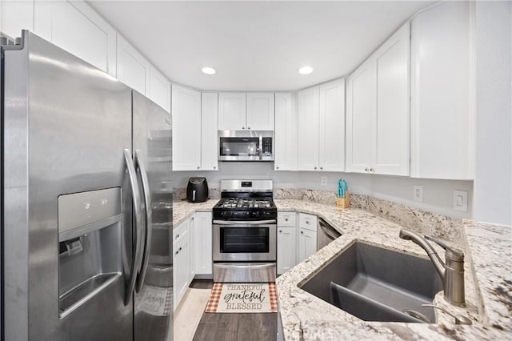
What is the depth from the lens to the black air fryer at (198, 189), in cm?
270.3
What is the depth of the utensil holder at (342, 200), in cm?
240.0
